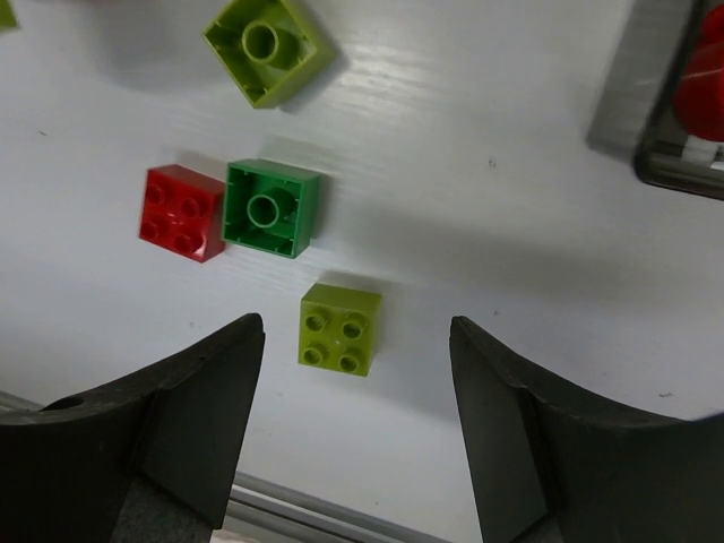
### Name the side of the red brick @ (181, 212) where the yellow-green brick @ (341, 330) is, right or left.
right

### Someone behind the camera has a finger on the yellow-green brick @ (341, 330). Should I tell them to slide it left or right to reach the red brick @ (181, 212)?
left

